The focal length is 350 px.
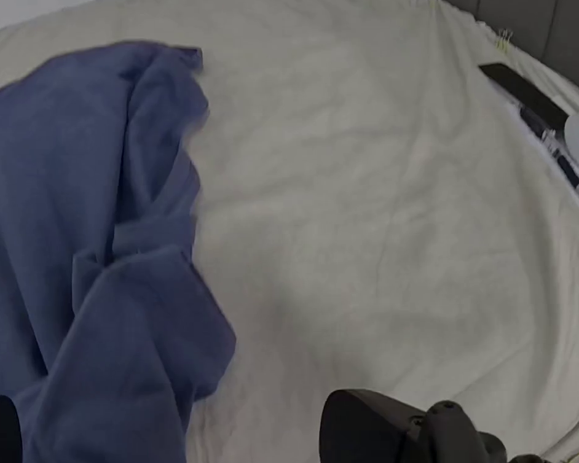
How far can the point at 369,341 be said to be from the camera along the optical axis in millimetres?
186

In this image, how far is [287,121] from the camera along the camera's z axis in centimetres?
30.6

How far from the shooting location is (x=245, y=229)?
0.740ft

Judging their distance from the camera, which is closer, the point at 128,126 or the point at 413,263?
the point at 413,263

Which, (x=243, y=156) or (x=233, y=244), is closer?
(x=233, y=244)

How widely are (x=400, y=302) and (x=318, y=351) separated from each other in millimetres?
59

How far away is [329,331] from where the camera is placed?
0.616ft

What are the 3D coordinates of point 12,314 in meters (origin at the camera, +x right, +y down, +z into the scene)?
(-0.166, 0.054, 0.162)

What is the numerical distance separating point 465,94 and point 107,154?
1.232ft

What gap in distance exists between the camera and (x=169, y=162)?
0.787 ft

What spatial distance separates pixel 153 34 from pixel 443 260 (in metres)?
0.49

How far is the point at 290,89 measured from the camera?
0.34 m

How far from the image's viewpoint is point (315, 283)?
0.21 meters

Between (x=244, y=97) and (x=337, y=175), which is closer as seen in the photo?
(x=337, y=175)

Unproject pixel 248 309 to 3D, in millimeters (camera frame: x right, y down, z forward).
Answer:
(-22, 43, 190)

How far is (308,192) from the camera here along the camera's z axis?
0.832 ft

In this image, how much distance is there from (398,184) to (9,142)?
35.6 centimetres

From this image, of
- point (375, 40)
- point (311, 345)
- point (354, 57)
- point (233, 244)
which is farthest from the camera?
point (375, 40)

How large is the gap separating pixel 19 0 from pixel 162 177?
1.06m

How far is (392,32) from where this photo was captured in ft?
1.51

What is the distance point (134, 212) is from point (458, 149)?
0.28m

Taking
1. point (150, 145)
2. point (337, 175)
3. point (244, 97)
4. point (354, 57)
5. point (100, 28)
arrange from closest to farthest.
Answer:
point (150, 145)
point (337, 175)
point (244, 97)
point (354, 57)
point (100, 28)

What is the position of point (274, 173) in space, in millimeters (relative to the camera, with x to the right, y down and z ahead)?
(-10, -44, 263)
